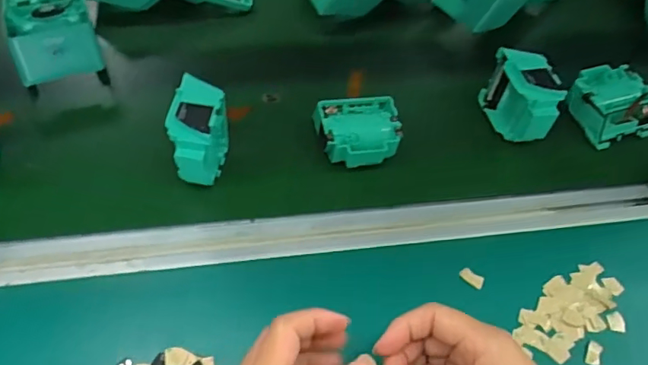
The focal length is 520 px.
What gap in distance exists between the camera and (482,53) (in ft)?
1.998

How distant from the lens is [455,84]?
0.569 metres

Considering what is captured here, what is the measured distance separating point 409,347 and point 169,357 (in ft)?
0.580

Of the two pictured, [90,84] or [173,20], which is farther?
[173,20]

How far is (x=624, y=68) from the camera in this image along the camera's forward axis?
55.2 cm

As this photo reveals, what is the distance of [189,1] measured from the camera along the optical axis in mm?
600

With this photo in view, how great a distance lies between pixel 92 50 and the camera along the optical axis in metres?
0.523

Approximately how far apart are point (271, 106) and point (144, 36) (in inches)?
7.49

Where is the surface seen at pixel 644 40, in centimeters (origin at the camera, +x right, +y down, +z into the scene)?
(39.6, -17.5, 63.9)

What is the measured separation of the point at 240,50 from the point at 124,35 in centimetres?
13.6

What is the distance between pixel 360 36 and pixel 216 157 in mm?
248

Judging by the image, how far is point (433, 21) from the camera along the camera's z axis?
2.075 feet

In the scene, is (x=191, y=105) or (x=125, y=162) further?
(x=125, y=162)

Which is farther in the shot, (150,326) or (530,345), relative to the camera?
(150,326)

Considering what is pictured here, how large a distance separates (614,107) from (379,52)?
0.821 ft

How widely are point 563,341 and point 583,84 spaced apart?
0.270m

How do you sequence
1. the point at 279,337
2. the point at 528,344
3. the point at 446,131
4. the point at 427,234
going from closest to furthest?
the point at 279,337 → the point at 528,344 → the point at 427,234 → the point at 446,131

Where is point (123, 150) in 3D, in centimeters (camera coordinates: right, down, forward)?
(-19.3, -3.0, 49.8)

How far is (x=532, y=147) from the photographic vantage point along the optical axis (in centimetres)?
53.1

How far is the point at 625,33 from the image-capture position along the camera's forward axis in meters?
0.643

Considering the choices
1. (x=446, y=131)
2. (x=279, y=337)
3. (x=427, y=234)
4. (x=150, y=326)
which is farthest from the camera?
(x=150, y=326)

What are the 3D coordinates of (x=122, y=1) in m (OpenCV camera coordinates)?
(-0.227, -0.204, 0.581)

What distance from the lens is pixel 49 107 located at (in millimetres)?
514
